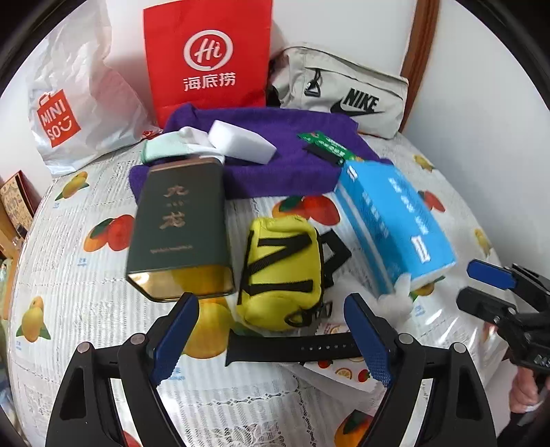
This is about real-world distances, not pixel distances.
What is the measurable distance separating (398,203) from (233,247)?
0.18 meters

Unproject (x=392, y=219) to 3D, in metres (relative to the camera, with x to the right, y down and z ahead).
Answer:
(0.116, -0.019, 0.178)

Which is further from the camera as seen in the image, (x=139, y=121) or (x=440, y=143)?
(x=440, y=143)

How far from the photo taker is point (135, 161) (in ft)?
0.92

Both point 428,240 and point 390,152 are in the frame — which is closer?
point 428,240

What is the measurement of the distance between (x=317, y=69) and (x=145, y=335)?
47.2 centimetres

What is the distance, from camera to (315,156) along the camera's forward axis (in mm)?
306

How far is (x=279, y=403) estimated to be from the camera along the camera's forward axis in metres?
0.13

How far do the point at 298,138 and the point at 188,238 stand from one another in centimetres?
29.1

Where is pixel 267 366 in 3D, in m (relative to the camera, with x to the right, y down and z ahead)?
(-0.003, 0.102, 0.147)

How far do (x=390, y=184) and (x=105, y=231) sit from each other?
34.3 centimetres

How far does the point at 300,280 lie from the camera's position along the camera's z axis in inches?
6.10

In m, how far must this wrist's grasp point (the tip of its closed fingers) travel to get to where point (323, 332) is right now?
0.06

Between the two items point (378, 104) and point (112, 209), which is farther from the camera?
point (378, 104)

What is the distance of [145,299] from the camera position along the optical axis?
0.17m

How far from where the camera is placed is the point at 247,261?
186 mm

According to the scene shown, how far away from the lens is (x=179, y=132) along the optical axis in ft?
0.79

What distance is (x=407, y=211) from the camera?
183mm

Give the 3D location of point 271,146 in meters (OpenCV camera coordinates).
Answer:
(0.000, -0.125, 0.268)

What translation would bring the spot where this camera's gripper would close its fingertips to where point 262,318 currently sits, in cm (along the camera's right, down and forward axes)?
(-0.6, 2.2, 1.2)

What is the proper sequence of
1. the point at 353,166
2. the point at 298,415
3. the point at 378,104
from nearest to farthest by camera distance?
the point at 298,415 → the point at 353,166 → the point at 378,104

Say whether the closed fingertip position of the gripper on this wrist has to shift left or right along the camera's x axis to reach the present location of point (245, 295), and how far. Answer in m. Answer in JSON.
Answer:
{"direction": "left", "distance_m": 0.020}

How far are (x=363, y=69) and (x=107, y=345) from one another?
61.8cm

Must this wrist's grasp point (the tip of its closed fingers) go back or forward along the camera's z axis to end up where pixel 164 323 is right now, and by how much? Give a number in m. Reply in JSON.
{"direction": "back", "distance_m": 0.051}

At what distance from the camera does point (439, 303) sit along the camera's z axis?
188 millimetres

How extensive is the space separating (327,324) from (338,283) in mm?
35

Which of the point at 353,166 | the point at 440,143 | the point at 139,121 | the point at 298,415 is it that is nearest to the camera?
the point at 298,415
